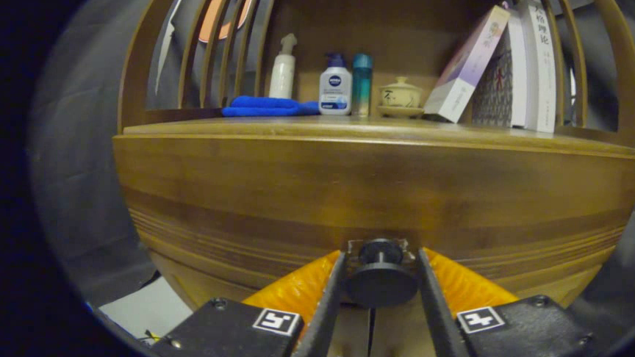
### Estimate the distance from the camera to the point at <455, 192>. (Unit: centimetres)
11.4

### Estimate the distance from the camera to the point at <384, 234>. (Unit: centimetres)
13.3

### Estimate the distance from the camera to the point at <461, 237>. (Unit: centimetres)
12.2

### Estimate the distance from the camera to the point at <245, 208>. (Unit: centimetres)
15.1

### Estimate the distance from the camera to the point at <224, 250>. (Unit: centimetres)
17.0

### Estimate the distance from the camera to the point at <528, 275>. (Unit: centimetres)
11.7

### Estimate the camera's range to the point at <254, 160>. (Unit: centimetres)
13.7

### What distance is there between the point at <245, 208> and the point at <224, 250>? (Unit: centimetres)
5.5

